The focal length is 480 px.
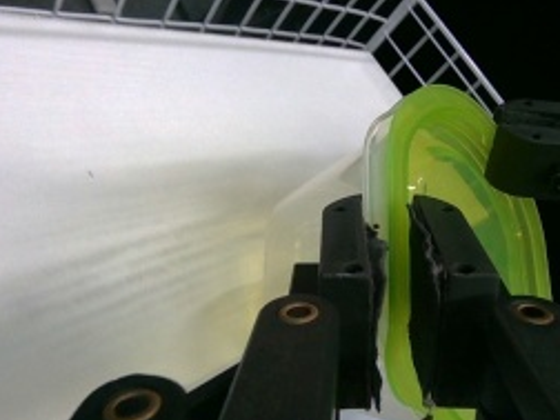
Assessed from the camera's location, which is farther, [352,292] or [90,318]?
[90,318]

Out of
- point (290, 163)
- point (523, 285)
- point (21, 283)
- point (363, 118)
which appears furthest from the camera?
point (363, 118)

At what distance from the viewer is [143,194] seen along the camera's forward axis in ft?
0.597

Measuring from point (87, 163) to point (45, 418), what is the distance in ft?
0.280

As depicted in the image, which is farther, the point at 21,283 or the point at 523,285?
the point at 523,285

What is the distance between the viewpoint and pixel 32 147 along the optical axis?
0.557 ft

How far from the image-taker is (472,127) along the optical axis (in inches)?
6.34

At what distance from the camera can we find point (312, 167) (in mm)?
249

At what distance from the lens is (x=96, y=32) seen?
0.712 feet

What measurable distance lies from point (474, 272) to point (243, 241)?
0.137 m

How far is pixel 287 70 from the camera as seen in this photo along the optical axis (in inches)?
11.31

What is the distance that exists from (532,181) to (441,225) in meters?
0.088

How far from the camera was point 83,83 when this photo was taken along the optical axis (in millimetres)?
197

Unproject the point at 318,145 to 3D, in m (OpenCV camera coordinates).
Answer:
(0.022, -0.035, 0.263)

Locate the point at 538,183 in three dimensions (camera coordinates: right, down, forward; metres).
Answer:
(0.084, -0.009, 0.148)

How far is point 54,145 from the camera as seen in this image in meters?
0.174

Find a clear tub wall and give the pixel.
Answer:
(310, 216)

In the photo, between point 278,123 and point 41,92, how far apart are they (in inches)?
4.28
